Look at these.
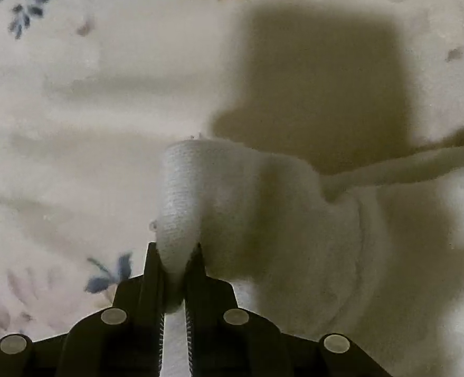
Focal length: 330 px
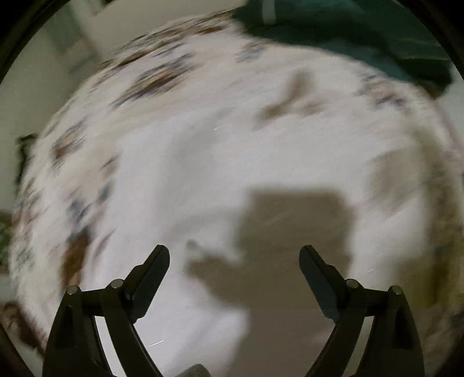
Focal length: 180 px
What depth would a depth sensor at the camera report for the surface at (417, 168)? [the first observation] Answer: It's about 17.4 cm away.
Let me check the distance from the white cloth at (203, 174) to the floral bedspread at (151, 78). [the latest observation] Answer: It comes to 35.5 cm.
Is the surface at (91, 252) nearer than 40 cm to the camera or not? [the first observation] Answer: Yes
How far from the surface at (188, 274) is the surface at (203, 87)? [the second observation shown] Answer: Roughly 32.6 cm in a straight line.
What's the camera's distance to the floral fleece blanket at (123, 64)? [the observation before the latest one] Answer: Roughly 19.9 cm.
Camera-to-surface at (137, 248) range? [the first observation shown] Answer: Depth: 20.4 cm.
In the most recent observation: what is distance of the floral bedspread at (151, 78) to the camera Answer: Roughly 35.9 cm from the viewpoint.
